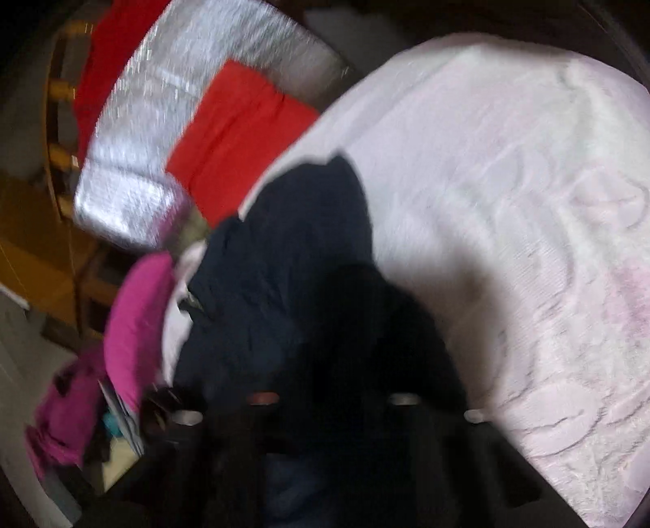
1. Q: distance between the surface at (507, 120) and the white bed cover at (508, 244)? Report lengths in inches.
3.8
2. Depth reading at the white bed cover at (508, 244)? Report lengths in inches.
3.8
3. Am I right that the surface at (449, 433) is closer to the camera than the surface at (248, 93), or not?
Yes.
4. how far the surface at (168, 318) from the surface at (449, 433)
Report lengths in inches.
22.3
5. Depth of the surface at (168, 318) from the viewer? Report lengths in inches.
18.4
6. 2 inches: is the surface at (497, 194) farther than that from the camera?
Yes.
